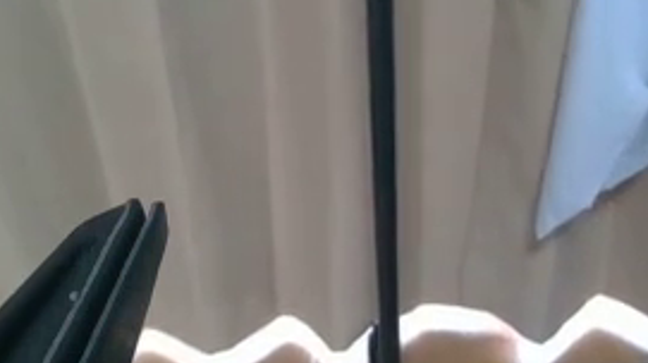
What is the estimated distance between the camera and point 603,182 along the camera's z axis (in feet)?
2.729

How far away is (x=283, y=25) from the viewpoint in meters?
0.867

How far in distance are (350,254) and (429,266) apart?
0.135 metres

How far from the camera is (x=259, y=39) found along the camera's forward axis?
2.890ft

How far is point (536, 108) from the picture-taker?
2.830ft

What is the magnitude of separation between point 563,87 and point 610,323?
438 mm

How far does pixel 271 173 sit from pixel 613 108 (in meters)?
0.408

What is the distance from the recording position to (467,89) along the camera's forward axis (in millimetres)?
926

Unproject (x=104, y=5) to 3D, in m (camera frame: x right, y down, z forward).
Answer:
(-0.222, -0.179, 0.849)

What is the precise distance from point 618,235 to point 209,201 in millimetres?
528

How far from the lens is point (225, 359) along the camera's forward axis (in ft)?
3.608

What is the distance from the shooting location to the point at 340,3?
2.687ft

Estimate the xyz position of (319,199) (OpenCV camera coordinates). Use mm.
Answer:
(-1, 23, 968)

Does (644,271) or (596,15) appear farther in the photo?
(644,271)

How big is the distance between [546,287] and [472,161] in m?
0.190

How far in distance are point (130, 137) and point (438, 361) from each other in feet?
1.651

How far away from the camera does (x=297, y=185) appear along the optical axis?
0.975m

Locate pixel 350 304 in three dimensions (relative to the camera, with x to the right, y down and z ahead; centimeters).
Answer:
(3.9, 16.6, 104.6)

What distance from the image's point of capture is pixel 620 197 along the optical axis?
965 millimetres

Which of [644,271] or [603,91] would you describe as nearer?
[603,91]
